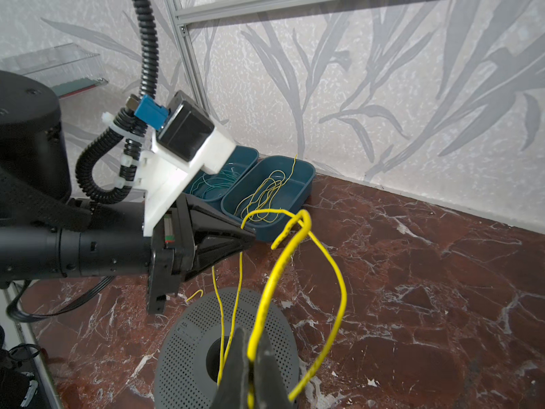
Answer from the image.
**Question:** Depth of the surface at (190, 44) from the viewer?
Options: 24.5 centimetres | 71.9 centimetres | 14.3 centimetres | 42.0 centimetres
**Answer:** 71.9 centimetres

**Question:** In this picture, how far from the camera is the surface at (352, 141)?
Options: 63.0 centimetres | 43.2 centimetres | 91.8 centimetres | 133.9 centimetres
**Answer:** 63.0 centimetres

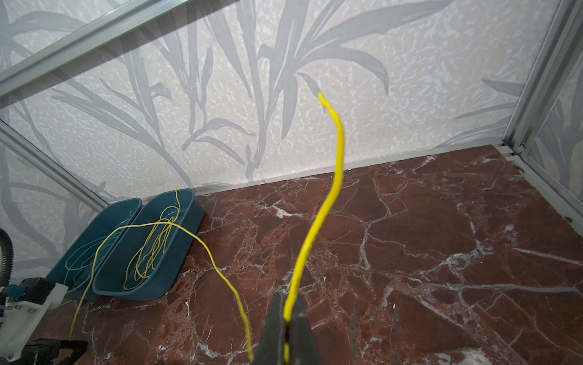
**Question:** Depth of the surface at (214, 33) from the viewer?
Options: 37.6 centimetres | 72.8 centimetres
**Answer:** 37.6 centimetres

**Question:** In this picture, how far from the camera is the surface at (357, 169)?
Options: 147.9 centimetres | 47.6 centimetres | 84.0 centimetres | 27.0 centimetres
**Answer:** 47.6 centimetres

